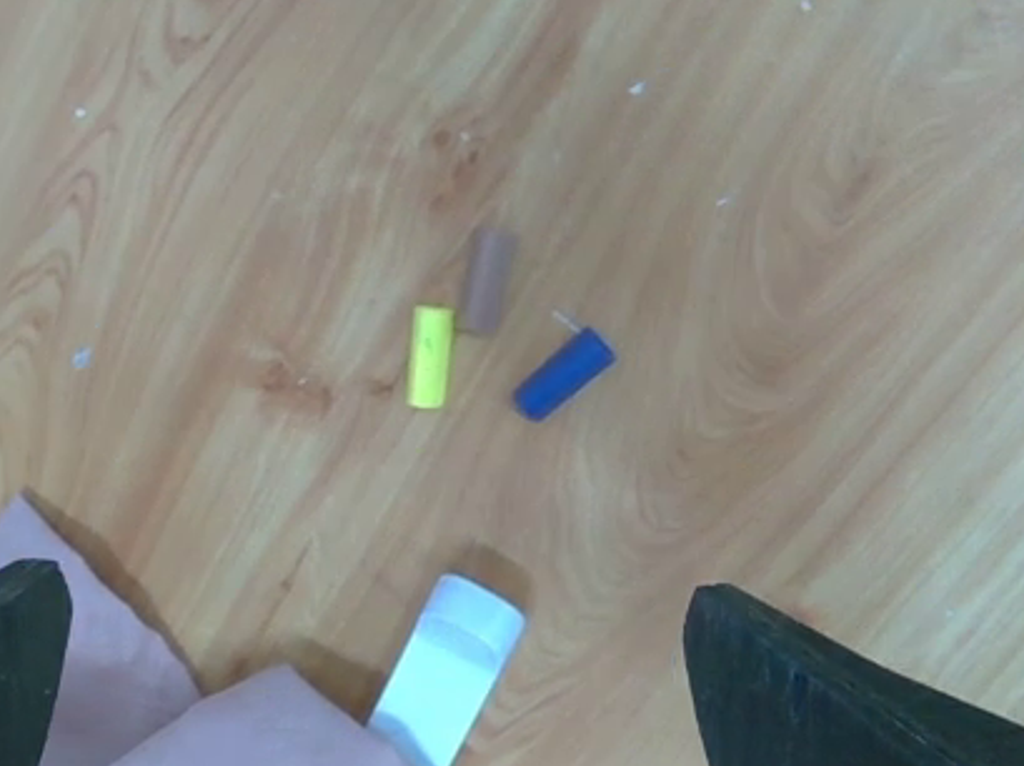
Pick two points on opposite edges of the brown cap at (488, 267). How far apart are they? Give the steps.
Actual size ≈ 3.2 cm
Endpoints: (475, 334), (497, 229)
Size in the image = √((497 - 475)² + (334 - 229)²) = 107 px
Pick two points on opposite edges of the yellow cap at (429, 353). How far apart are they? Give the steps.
Actual size ≈ 2.9 cm
Endpoints: (425, 406), (434, 309)
Size in the image = √((434 - 425)² + (406 - 309)²) = 97 px
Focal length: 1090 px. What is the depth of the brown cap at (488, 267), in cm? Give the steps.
Depth = focal length × actual size / size in the image = 1090 × 3.2 / 107 = 32.6 cm
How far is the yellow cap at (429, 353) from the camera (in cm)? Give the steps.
Depth = focal length × actual size / size in the image = 1090 × 2.9 / 97 = 32.6 cm
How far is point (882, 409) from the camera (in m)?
0.30
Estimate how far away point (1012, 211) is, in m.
0.28
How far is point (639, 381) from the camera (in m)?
0.32
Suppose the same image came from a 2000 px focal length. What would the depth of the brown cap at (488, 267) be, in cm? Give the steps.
Depth = focal length × actual size / size in the image = 2000 × 3.2 / 107 = 59.8 cm
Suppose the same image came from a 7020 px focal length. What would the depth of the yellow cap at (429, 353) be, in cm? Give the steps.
Depth = focal length × actual size / size in the image = 7020 × 2.9 / 97 = 209.9 cm
